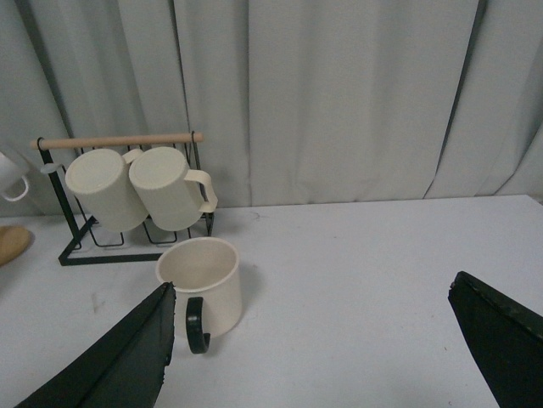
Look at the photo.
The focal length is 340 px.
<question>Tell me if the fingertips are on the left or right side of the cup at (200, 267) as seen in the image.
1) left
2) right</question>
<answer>2)</answer>
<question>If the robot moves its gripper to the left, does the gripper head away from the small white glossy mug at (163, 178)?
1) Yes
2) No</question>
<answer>2)</answer>
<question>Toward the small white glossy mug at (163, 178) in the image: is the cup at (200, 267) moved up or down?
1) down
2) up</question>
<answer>2)</answer>
